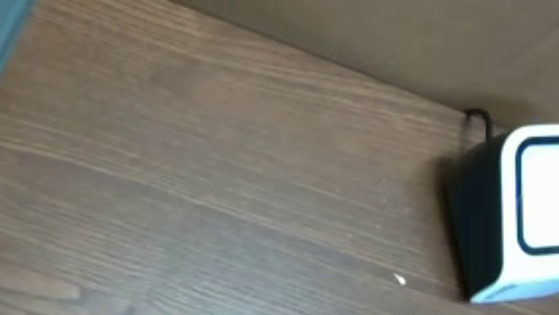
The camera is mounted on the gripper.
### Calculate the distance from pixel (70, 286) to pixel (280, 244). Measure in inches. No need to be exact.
6in

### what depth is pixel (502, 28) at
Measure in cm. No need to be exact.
53cm

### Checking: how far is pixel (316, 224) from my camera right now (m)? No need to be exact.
0.51m

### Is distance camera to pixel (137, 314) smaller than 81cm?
yep

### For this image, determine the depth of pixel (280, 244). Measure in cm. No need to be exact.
50cm

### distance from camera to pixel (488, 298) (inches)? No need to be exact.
21in

